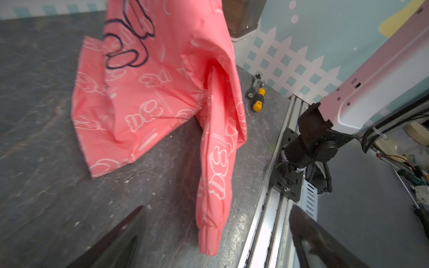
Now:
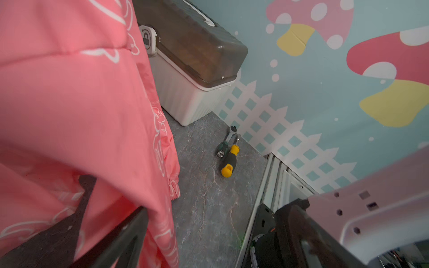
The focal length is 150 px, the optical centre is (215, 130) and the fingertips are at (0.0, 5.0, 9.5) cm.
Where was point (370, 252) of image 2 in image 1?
[358, 117]
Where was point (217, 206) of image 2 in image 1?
[253, 129]
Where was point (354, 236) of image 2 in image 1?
[346, 108]
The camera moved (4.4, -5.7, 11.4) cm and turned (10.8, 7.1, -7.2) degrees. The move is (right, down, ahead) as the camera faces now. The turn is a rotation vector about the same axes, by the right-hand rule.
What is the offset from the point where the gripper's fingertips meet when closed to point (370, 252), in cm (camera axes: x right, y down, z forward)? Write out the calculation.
Same point in image 1: (358, 117)
Lens distortion: small, but non-square pixels can throw off triangulation
Depth by eye ≈ 14.5 cm
Right of the camera ≈ 15.0 cm
Down from the camera ≈ 11.0 cm
From the fingertips = (right, down, depth) − fingertips = (15.0, 11.0, 14.5) − (0.0, 5.0, 9.5) = (15.0, 6.0, 5.0) cm
Between the fingers? no
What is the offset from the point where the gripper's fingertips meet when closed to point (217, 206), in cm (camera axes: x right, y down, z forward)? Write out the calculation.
Same point in image 1: (253, 129)
Lens distortion: small, but non-square pixels can throw off triangulation
Depth by eye ≈ 30.3 cm
Right of the camera ≈ 0.4 cm
Down from the camera ≈ 14.3 cm
From the fingertips = (right, down, depth) − fingertips = (0.4, 14.3, 30.3) − (0.0, 5.0, 9.5) = (0.4, 9.3, 20.8) cm
Between the fingers? no
